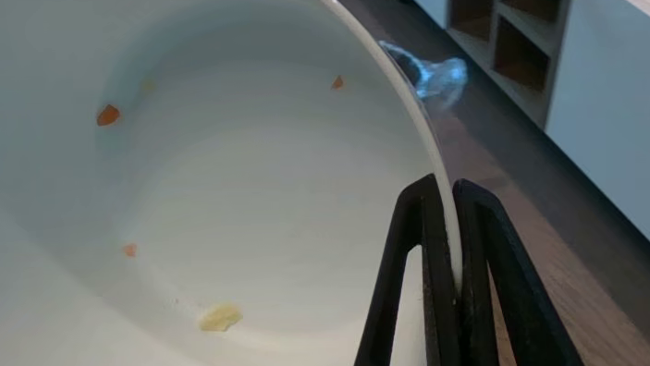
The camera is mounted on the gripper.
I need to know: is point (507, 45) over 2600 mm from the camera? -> no
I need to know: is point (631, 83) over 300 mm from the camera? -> yes
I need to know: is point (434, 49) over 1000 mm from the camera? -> yes
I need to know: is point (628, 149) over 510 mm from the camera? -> yes
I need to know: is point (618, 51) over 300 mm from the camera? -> yes
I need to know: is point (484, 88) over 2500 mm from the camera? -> no
